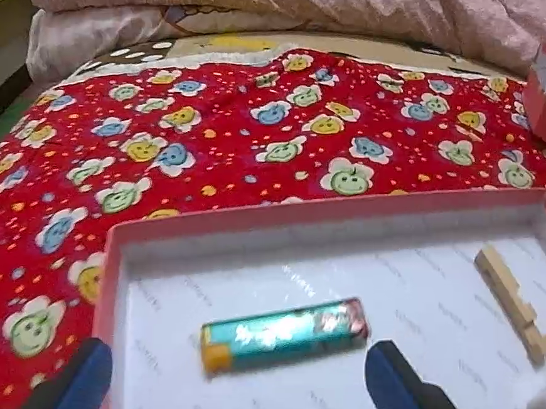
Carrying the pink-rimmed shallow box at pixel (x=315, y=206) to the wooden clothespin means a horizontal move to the right in the frame.
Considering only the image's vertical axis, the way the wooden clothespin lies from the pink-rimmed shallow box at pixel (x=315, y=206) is down.
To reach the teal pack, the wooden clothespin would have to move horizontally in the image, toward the left.
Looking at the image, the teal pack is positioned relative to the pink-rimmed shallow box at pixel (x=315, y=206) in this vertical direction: down.
